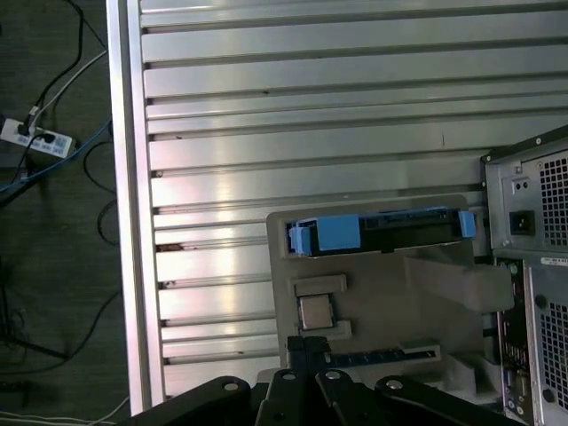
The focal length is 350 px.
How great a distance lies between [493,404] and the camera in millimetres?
374

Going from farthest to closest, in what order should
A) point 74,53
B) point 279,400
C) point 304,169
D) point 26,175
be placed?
point 74,53 → point 26,175 → point 304,169 → point 279,400

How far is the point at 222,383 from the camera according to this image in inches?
4.20

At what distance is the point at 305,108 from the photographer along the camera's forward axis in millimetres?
388

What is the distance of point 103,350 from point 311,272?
1103 millimetres

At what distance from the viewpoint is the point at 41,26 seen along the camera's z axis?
123.6cm

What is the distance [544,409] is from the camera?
0.310 metres

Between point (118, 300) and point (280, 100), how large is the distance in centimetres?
105.6

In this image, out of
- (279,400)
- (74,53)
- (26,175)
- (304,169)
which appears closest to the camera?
(279,400)

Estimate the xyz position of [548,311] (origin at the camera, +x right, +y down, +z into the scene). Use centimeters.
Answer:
(22.9, 8.1, 30.0)

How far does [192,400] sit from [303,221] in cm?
15.7

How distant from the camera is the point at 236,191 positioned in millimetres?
381

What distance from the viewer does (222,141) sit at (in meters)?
0.383

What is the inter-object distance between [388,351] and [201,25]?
40.6cm

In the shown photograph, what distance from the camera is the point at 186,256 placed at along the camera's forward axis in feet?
1.233

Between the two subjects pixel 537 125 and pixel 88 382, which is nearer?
pixel 537 125

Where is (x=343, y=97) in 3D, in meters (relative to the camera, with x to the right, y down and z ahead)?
(0.068, -0.132, 0.388)

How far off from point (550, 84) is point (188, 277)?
0.457 meters

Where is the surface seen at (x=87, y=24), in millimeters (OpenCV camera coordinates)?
(-693, -686, 1239)

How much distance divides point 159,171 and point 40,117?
1130 millimetres

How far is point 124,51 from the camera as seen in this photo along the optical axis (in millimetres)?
382

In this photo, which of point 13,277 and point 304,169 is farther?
point 13,277

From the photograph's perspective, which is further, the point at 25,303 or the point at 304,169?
the point at 25,303
